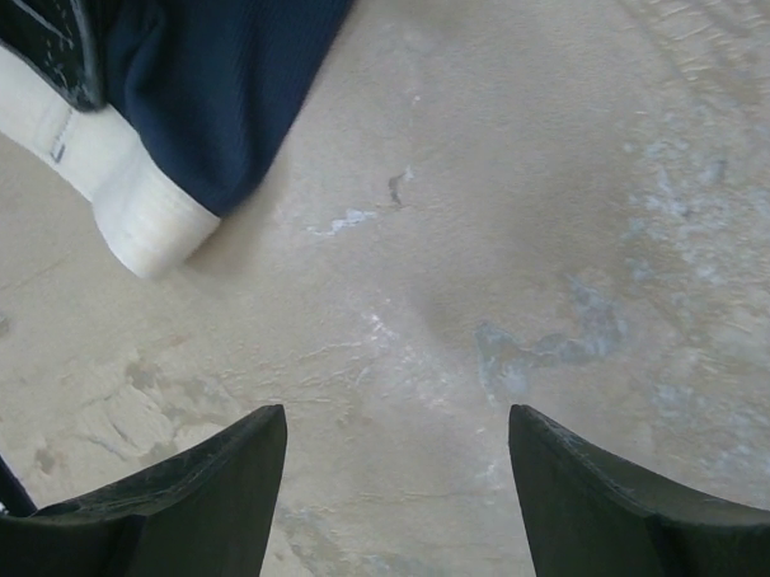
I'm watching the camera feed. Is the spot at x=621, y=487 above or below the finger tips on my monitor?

Below

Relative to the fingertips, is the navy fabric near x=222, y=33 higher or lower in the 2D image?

Higher

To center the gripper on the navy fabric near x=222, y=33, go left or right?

Left

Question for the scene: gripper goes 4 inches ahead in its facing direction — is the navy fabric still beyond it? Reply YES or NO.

YES

